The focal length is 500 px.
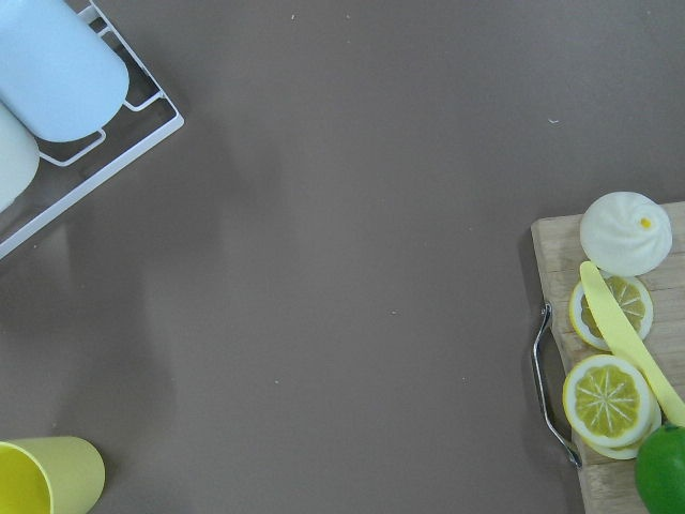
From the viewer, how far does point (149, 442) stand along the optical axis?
1.184 ft

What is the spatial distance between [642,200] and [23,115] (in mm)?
401

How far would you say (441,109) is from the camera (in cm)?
40.1

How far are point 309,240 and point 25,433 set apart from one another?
25.3 cm

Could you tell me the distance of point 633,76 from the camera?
402 millimetres

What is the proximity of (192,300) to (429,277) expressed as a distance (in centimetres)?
18.1

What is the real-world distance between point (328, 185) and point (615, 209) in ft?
0.673

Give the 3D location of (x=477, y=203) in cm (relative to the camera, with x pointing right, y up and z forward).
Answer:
(10.5, 4.3, 38.6)

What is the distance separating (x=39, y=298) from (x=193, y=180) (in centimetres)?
14.8

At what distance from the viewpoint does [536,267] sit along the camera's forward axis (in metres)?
0.376

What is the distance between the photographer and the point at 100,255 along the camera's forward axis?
0.388 m

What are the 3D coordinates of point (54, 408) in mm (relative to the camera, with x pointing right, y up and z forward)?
(-214, -110, 367)

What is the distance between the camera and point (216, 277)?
38.2cm

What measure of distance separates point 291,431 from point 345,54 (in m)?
0.301

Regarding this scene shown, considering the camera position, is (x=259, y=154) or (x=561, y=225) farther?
(x=259, y=154)

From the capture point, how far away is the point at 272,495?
352mm

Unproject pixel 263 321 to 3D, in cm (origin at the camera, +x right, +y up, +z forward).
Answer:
(-6.0, -4.7, 37.5)

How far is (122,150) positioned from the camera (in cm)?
40.1

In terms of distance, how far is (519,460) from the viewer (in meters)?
0.351

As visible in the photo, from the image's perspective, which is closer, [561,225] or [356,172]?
[561,225]

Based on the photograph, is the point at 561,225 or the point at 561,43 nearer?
the point at 561,225
